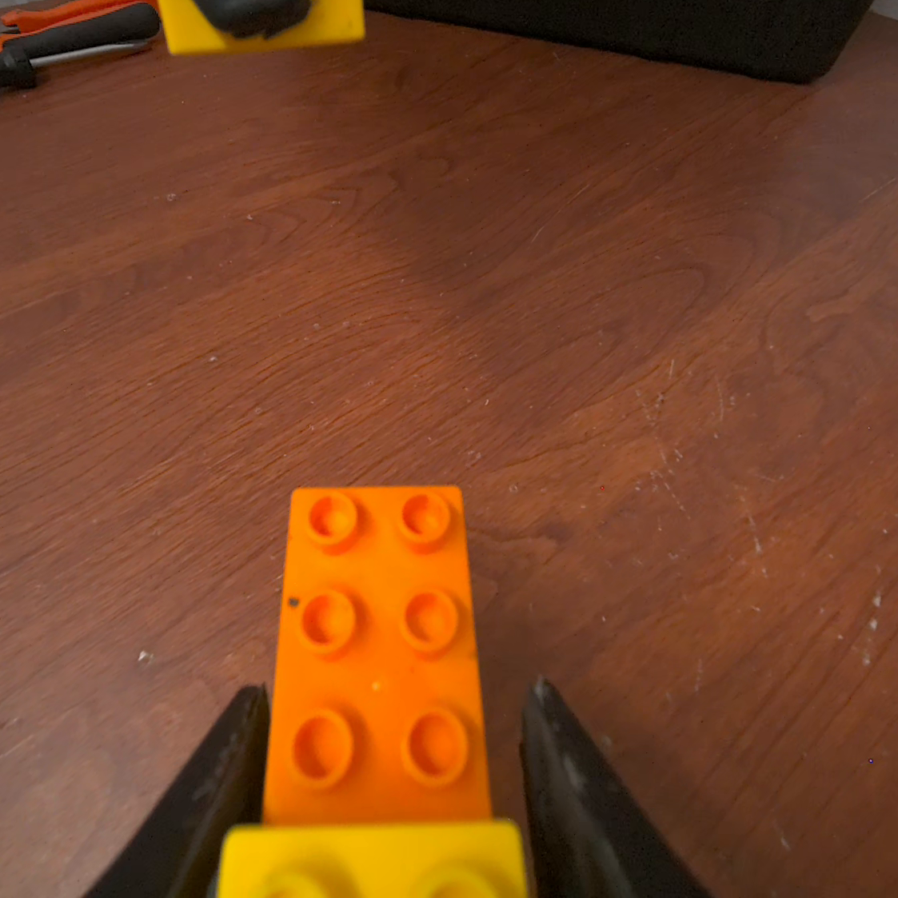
Robot gripper question: is the small yellow lego brick at (326,852) within 20 millimeters of the fingertips in a straight line?
(a) No
(b) Yes
-> a
what move in the camera's directions, left/right, up/down and forward/back, gets the small yellow lego brick at (326,852) to where the orange block at (374,752) is?
-> 5 millimeters to the right, then 2 millimeters up, then 14 millimeters forward
